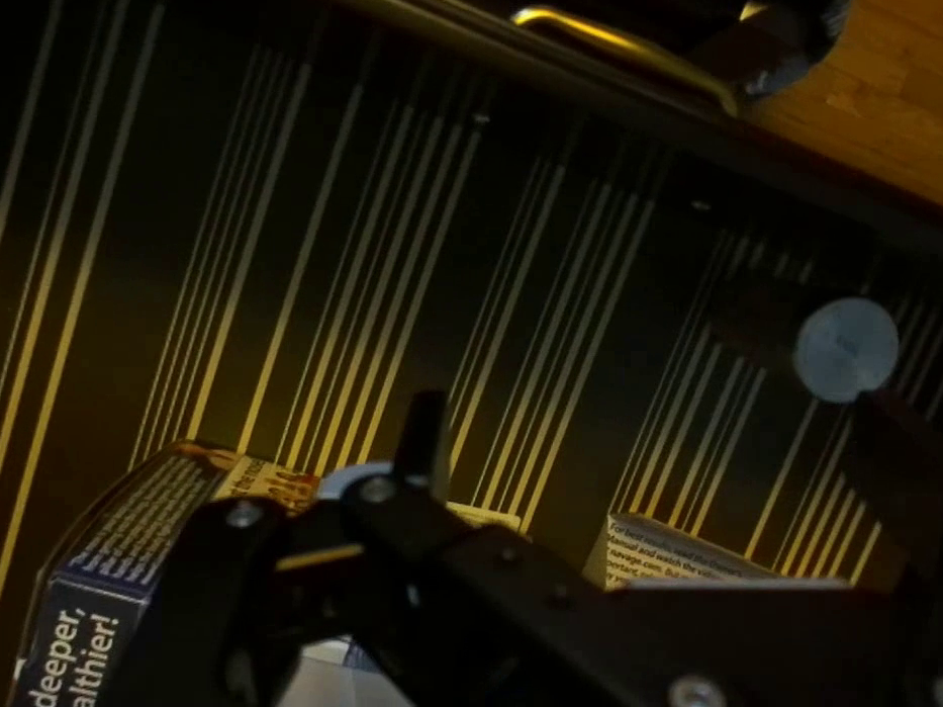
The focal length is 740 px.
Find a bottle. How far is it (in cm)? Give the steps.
Pixel: (846, 349)
Edges: (789, 375), (819, 287)
Apparent size = √((819 − 789)² + (375 − 287)²) = 93 px
True size ≈ 3.9 cm
Distance from the camera = focal length × true size ÷ apparent size = 740 × 3.9 ÷ 93 = 31.0 cm
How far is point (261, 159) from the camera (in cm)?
33.8
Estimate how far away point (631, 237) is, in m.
0.367
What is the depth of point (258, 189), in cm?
34.1
